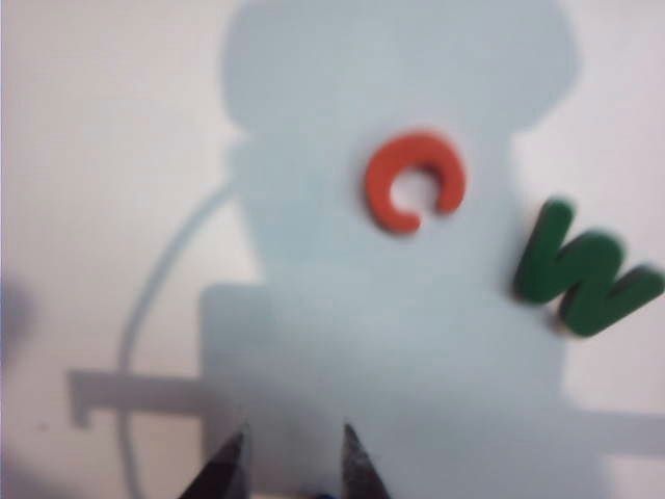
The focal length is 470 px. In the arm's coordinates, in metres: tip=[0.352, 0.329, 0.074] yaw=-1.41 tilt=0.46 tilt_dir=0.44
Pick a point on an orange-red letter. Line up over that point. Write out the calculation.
Orange-red letter: pixel (414, 180)
Where the gripper would land: (324, 372)
Gap right in the picture ≈ 0.022 m
Gap up in the picture ≈ 0.051 m
Picture right, in the arm's axes = (cos(yaw), sin(yaw)) = (cos(-1.41), sin(-1.41)) = (0.160, -0.987)
Picture up, in the arm's axes = (-sin(yaw), cos(yaw)) = (0.987, 0.160)
Move = gap right × picture right + gap up × picture up = 0.022 × (0.160, -0.987) + 0.051 × (0.987, 0.160) = (0.054, -0.014) m
New position = tip + move = (0.352, 0.329) + (0.054, -0.014) = (0.406, 0.315) m
Distance to move = √(0.054² + (-0.014)²) = 0.056 m
Lined up already (within 0.02 m)? 0.056 ≥ 0.02, so no
